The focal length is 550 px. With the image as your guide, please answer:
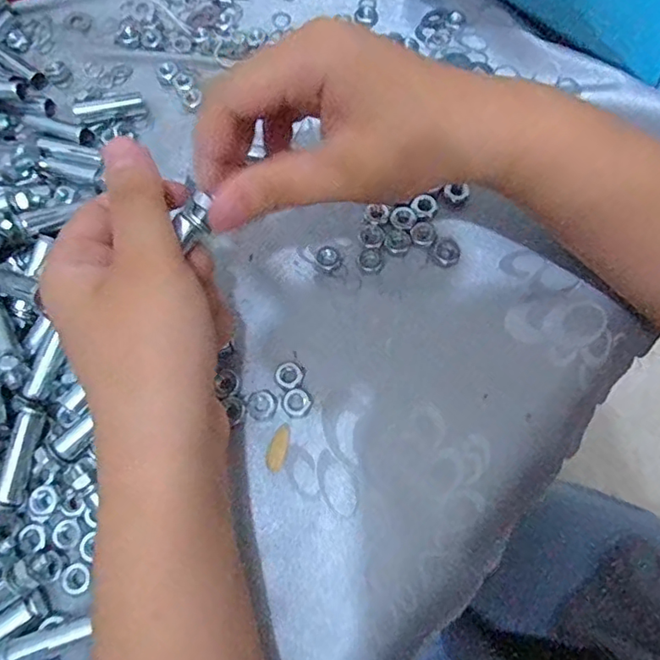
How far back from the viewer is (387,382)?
0.853ft

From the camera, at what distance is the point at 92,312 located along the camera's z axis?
180mm

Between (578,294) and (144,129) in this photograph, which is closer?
(578,294)

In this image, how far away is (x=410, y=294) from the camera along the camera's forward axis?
0.277 m

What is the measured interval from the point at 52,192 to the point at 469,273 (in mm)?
231

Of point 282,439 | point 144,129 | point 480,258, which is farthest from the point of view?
point 144,129

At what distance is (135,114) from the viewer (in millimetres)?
325

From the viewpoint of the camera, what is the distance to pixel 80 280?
0.626 feet

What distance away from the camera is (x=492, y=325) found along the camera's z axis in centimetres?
26.9

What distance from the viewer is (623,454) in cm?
97.4

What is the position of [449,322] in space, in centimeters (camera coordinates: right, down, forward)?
(5.9, -0.4, 27.0)

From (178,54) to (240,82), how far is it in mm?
180

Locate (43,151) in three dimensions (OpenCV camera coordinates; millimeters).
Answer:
(-162, -101, 312)

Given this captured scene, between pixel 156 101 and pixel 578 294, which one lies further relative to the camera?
pixel 156 101

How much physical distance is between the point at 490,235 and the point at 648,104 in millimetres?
111

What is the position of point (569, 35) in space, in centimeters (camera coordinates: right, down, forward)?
(13.4, -16.4, 30.7)

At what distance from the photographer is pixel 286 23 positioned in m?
0.347

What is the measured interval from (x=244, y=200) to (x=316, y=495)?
0.436 ft

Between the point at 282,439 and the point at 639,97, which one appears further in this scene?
the point at 639,97

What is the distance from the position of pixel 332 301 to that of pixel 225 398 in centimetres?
7.1

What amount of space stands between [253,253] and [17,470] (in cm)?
15.0

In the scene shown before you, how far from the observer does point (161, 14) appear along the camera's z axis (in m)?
0.350

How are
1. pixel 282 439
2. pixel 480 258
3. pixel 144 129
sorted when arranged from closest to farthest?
pixel 282 439 < pixel 480 258 < pixel 144 129
